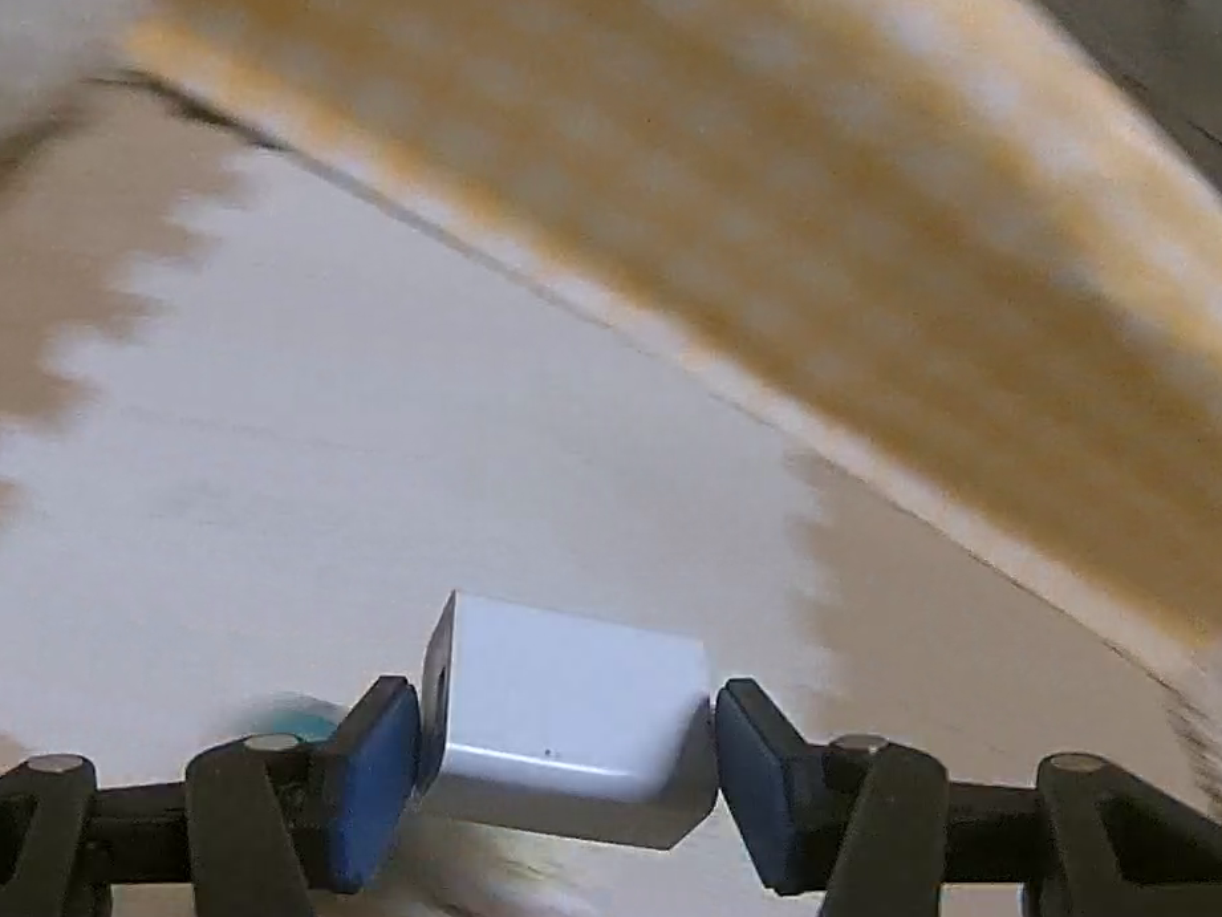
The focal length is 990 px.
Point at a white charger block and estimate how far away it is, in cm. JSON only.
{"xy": [559, 726], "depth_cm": 13.9}
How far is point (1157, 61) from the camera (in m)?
1.36
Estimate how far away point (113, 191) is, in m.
0.33
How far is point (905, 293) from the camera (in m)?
0.40
